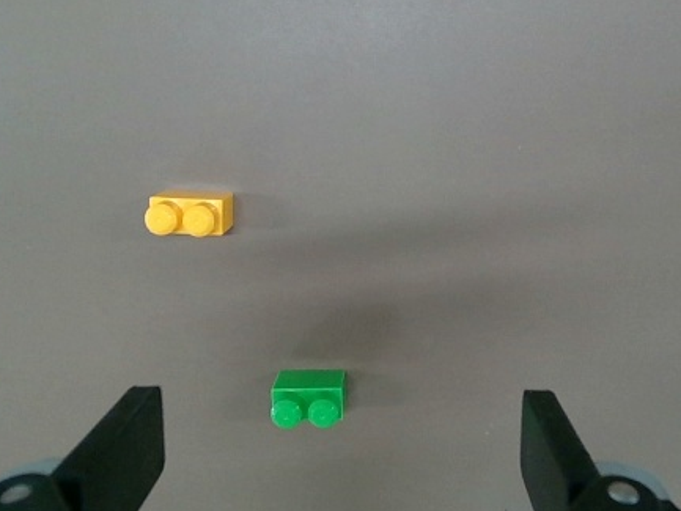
true length of the yellow block: 7.0 cm.
green brick pixel: <309, 393>
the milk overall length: No milk visible.
